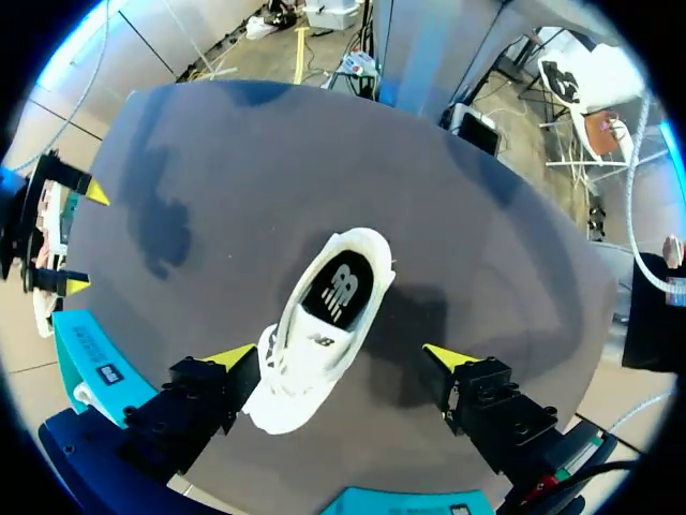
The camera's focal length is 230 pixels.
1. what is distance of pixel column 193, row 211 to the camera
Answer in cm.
Approx. 29.9cm
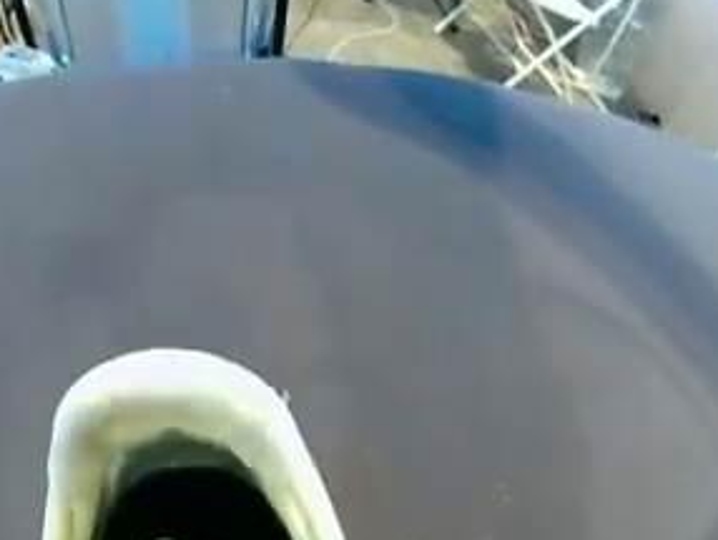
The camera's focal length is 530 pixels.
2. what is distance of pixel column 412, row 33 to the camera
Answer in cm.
Approx. 195.3cm
